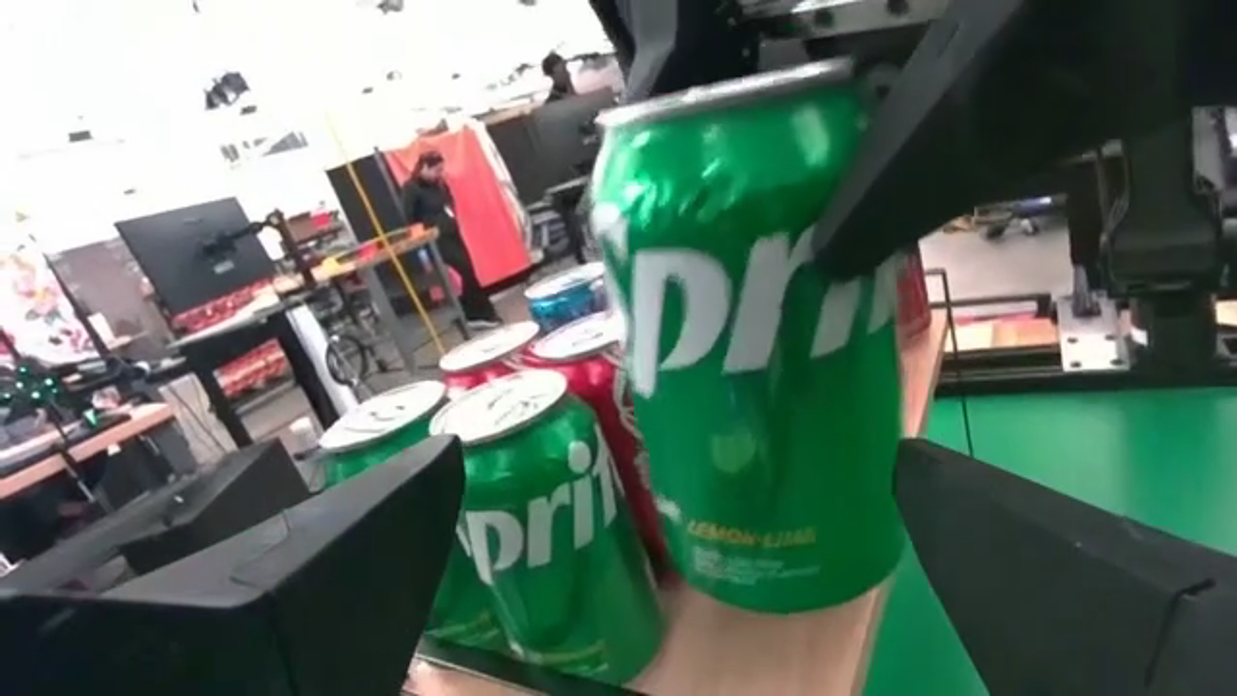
If they were exactly equal in size, which would fill less of the frame: the blue-topped can @ (565, 298) or the green can @ (762, 345)?
A. the green can
B. the blue-topped can
Answer: B.
Which of the blue-topped can @ (565, 298) or the green can @ (762, 345) could the wrist camera touch with a shorter straight move?
A. the blue-topped can
B. the green can
Answer: B.
Which way would a fan aimed from the blue-topped can @ (565, 298) at the green can @ (762, 345) push the air, right or left as seen by the camera?
A. right
B. left
Answer: A.
From the camera's viewpoint, on which side of the green can @ (762, 345) is the blue-topped can @ (565, 298) located: left or right?
A. right
B. left
Answer: B.
